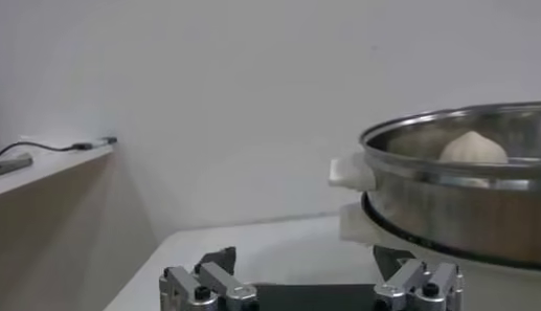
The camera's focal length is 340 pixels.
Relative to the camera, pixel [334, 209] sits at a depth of 712 millimeters.
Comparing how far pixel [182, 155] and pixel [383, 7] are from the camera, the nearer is pixel [383, 7].
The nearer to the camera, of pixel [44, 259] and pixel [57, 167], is pixel [57, 167].
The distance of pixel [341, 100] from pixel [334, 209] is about 226 millimeters.
